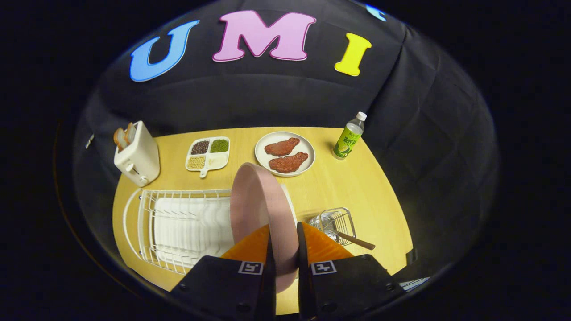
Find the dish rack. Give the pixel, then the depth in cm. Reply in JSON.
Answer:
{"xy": [178, 223], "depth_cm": 27.5}

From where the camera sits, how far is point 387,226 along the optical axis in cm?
37.1

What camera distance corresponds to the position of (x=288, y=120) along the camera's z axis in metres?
0.672

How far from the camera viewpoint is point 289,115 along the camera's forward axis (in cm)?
64.7

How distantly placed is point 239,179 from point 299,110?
538 millimetres

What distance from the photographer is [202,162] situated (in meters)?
0.406

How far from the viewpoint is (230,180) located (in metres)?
0.399

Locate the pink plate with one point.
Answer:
[259,210]

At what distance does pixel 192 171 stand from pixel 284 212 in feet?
1.369

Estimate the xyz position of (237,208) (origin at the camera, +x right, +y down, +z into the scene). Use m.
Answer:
(-0.090, 0.084, 0.233)

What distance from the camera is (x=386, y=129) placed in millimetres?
740

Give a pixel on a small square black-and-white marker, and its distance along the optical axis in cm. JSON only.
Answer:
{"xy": [250, 267], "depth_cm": 6.0}

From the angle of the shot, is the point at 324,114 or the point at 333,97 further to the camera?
the point at 324,114

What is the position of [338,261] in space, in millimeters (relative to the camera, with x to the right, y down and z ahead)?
(28, 63, 64)

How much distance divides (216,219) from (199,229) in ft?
0.190

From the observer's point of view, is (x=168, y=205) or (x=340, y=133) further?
(x=340, y=133)

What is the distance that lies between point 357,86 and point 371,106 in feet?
0.840

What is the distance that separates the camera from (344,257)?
0.239ft

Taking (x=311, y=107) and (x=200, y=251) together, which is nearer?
(x=200, y=251)

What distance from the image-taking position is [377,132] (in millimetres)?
807
